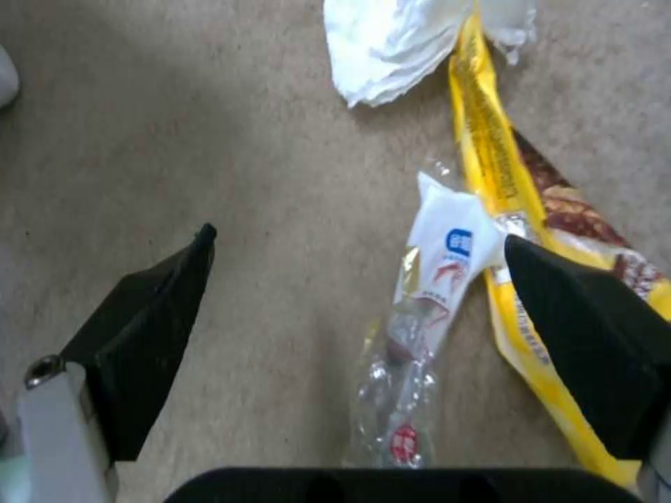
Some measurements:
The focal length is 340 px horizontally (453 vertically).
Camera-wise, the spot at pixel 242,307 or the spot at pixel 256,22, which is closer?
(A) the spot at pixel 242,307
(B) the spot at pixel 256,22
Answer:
A
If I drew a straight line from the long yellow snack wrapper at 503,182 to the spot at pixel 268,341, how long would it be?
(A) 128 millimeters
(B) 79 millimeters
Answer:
A
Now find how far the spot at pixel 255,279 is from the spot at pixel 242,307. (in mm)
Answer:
13 millimeters
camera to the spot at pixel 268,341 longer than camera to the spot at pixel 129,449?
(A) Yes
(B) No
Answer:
A
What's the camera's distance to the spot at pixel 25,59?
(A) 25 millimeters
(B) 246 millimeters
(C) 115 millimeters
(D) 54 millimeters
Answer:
B
